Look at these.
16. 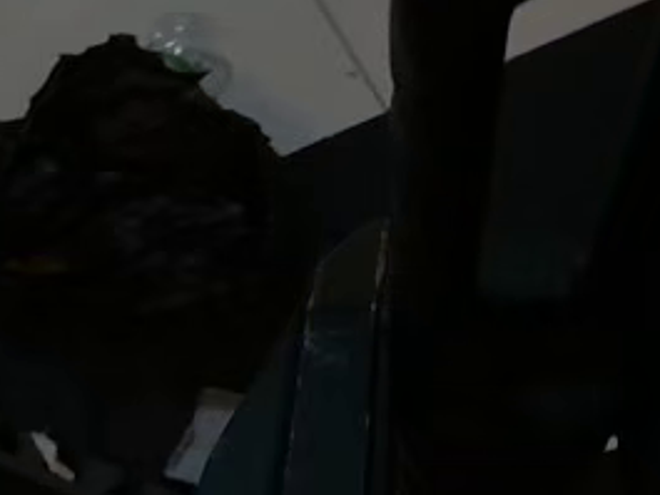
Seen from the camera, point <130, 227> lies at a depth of 28.0 inches.
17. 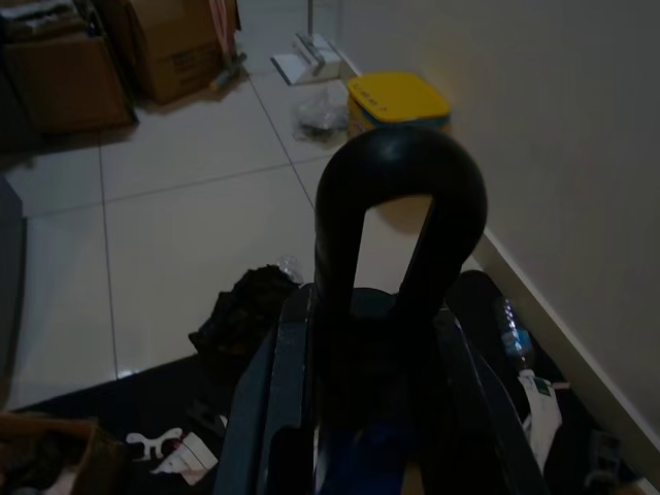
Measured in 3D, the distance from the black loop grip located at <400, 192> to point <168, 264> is 37.1 inches.
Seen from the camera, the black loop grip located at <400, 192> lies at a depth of 2.6 inches.
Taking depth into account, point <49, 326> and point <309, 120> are 32.5 inches apart.
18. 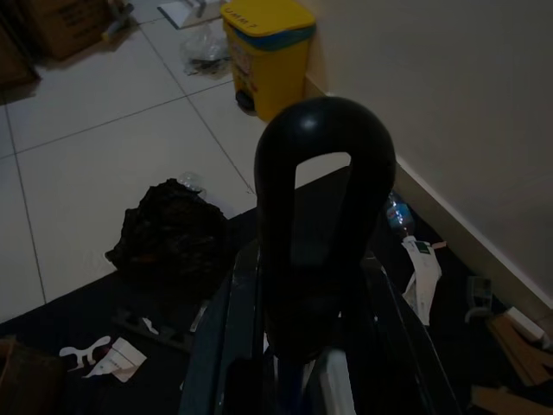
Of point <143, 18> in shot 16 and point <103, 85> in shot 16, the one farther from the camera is point <143, 18> in shot 16.
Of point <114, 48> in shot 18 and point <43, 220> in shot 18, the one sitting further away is point <114, 48> in shot 18.
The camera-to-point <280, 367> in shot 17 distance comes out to 2.7 inches.
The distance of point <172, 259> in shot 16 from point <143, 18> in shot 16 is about 11.7 inches.
